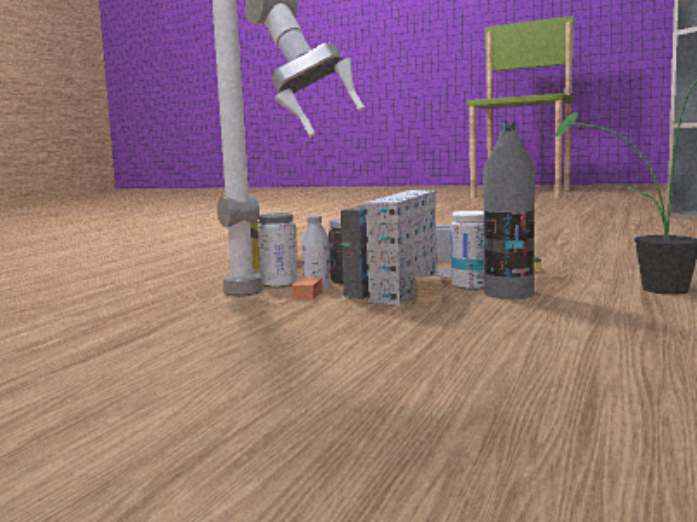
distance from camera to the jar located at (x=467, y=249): 118.1 cm
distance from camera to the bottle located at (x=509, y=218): 109.6 cm
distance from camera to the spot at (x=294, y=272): 127.8 cm
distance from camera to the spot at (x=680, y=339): 88.8 cm
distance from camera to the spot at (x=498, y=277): 112.4 cm
